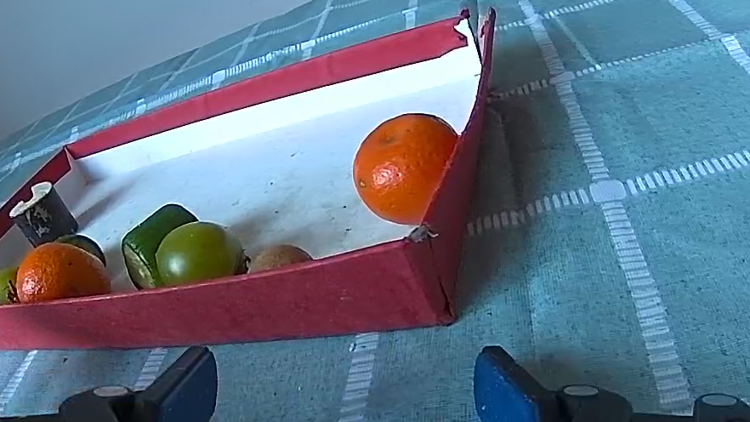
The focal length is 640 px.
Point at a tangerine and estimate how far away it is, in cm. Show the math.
Position in the image: (402, 156)
Opposite edges: (377, 215), (421, 113)
Size in pixels = sqrt((421 - 377)**2 + (215 - 113)**2) = 111 px
Actual size ~ 4.2 cm
Distance = focal length * actual size / size in pixels = 640 * 4.2 / 111 = 24.2 cm
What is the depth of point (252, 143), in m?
0.382
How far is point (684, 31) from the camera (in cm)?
29.9
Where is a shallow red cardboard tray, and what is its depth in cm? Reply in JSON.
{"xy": [402, 283], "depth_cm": 18.8}
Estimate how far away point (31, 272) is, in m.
0.257
